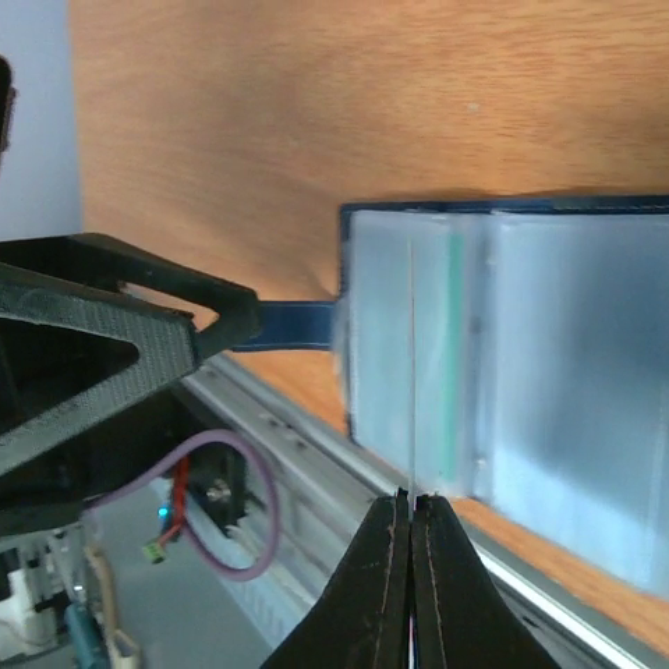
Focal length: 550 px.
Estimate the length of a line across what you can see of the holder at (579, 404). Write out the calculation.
Real size ≈ 10.2 cm
Edge pixels: (499, 510), (641, 196)
Size in the image = √((641 − 499)² + (510 − 196)²) = 345 px
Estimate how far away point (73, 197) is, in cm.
57.9
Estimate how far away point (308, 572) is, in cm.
28.9
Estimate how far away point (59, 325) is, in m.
0.138
